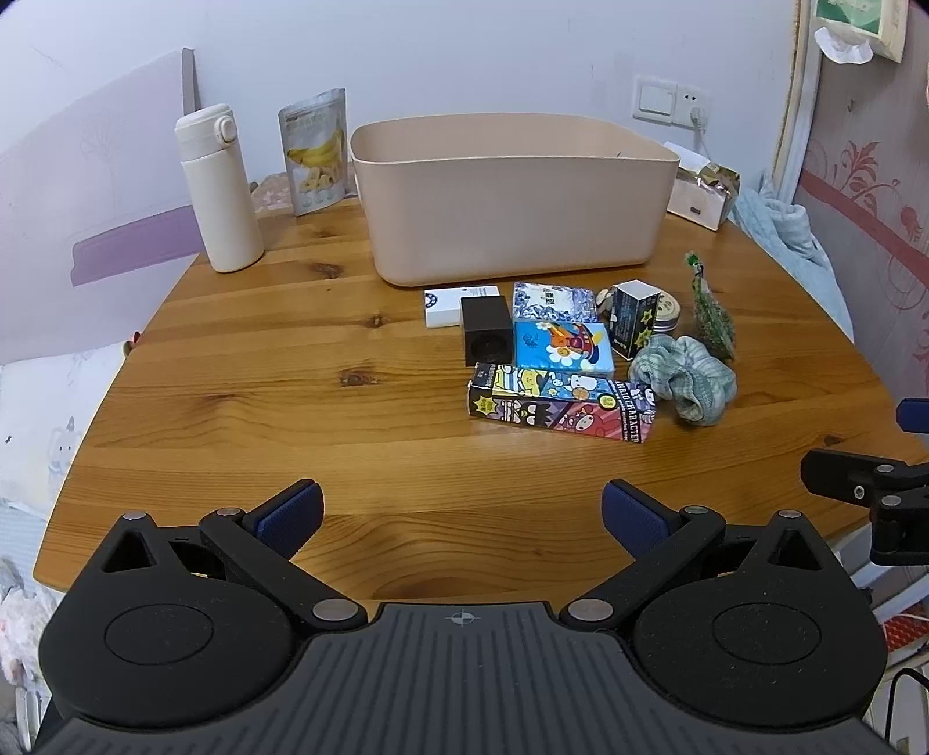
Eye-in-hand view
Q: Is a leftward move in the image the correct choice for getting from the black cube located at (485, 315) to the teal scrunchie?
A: No.
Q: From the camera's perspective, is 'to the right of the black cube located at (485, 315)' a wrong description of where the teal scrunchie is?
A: No.
